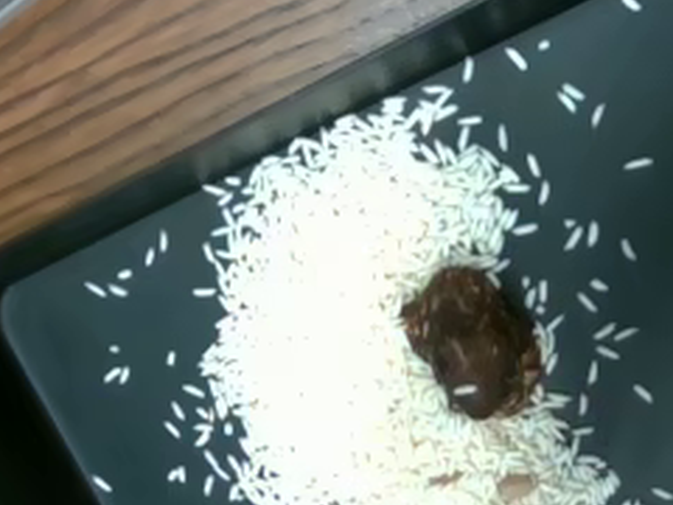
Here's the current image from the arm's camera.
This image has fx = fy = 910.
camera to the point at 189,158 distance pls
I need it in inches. 10.2
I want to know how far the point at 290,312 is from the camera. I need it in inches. 10.3
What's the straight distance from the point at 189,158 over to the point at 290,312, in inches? 2.0
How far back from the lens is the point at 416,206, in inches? 9.7
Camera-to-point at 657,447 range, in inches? 9.7
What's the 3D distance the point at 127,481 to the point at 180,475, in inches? 0.8
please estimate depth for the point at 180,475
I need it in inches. 11.2
